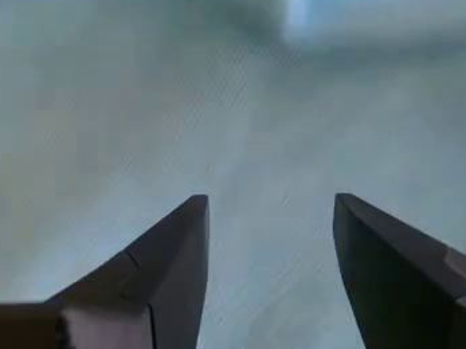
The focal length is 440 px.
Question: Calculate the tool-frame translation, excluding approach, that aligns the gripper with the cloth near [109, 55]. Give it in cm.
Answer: 6.1 cm to the left and 2.5 cm up

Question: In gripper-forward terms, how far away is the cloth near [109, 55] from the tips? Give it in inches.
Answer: 3.3 in

